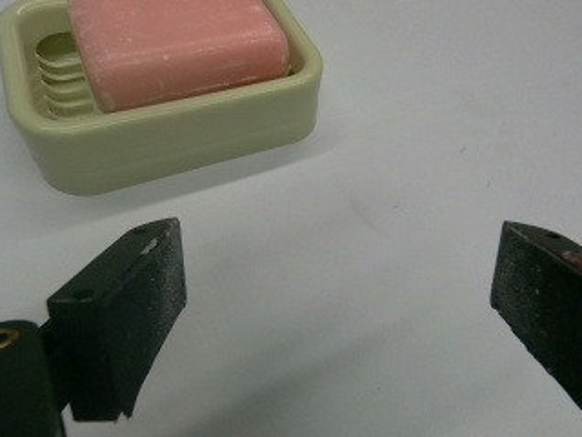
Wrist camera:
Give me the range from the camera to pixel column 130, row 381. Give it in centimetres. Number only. 7.1
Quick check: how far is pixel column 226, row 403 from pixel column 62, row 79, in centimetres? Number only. 14.7
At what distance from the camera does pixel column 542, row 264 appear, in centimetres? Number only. 7.7
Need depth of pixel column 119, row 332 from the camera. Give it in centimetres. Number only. 6.8
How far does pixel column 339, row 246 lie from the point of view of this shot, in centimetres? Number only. 16.0
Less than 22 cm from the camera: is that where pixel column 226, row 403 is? yes
